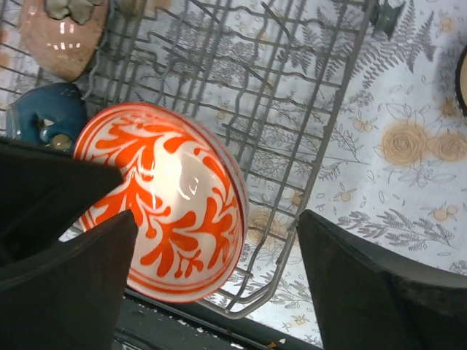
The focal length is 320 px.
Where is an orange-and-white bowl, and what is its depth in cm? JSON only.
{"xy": [181, 191], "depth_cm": 21.0}
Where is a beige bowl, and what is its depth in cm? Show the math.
Location: (60, 41)
Opposite edges: (23, 41), (98, 41)
Size in pixels = 98 - 23 = 75 px
Physical size ≈ 8.1 cm
Distance = focal length * physical size / size in pixels = 320 * 8.1 / 75 = 34.6 cm
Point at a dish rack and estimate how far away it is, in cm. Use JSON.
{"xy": [181, 56], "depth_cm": 39.0}
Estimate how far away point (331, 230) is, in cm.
11.2
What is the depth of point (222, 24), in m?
0.373
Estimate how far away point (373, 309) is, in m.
0.077
